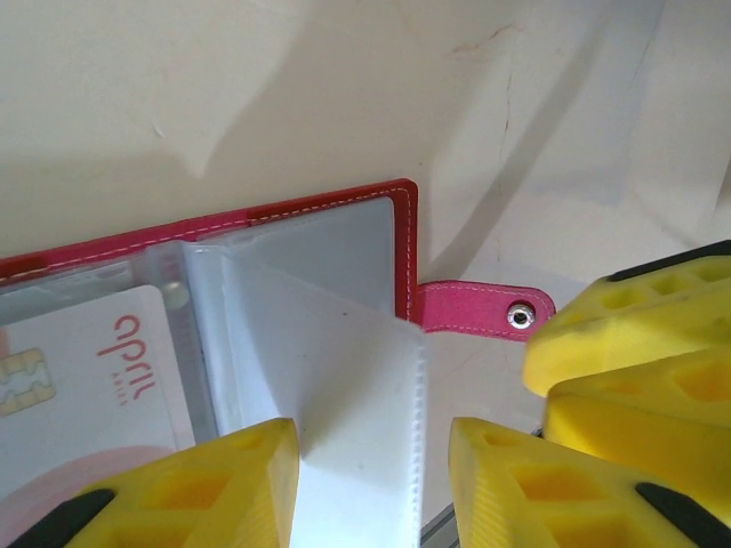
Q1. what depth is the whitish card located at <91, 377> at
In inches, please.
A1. approximately 4 inches

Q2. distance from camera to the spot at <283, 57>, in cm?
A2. approximately 11 centimeters

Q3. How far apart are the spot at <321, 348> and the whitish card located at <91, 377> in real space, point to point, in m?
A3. approximately 0.05 meters

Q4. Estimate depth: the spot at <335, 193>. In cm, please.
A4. approximately 13 centimeters

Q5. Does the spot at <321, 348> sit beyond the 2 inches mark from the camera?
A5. yes

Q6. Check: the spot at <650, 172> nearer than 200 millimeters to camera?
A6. no

